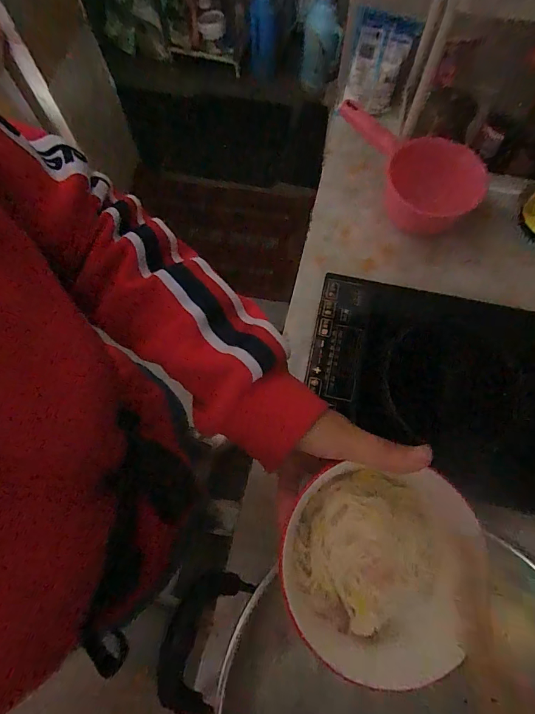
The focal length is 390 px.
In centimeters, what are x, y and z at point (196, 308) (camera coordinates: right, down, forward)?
(-4.8, -3.3, 26.5)

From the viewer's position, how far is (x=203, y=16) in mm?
1667

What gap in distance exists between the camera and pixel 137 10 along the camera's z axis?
173.1cm

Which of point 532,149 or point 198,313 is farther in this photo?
point 532,149

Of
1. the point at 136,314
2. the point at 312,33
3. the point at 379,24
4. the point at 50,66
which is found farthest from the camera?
the point at 312,33

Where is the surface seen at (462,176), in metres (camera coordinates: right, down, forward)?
(0.304, -0.283, 0.597)

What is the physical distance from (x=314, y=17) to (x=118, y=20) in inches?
37.75

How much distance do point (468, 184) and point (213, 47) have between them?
5.774 feet

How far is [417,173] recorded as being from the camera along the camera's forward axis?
623 mm

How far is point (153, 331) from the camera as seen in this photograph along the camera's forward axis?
0.285 m

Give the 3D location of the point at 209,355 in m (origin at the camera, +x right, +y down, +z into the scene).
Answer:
(-0.040, -0.001, 0.266)

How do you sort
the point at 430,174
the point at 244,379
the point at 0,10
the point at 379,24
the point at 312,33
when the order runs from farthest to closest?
the point at 312,33 > the point at 0,10 > the point at 379,24 > the point at 430,174 > the point at 244,379

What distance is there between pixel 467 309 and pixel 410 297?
0.267ft

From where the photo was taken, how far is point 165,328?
279 millimetres

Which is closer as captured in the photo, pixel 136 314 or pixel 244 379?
pixel 244 379

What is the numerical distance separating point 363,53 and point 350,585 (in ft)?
2.958

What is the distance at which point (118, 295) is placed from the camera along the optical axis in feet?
0.900

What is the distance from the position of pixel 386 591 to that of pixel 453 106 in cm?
71.4

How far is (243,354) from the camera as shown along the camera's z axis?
250mm

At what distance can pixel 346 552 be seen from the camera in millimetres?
262

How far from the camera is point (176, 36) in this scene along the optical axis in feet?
5.718

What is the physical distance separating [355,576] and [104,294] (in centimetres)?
25.4
